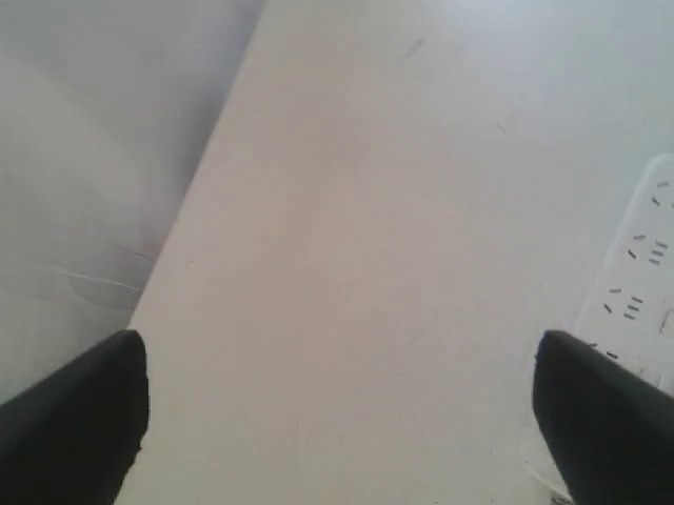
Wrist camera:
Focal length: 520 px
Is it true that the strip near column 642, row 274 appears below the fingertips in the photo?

No.

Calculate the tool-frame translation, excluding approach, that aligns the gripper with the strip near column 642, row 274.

It's 22.7 centimeters to the right and 9.6 centimeters down in the gripper's frame.

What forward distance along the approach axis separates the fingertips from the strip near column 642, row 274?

25.2 centimeters.

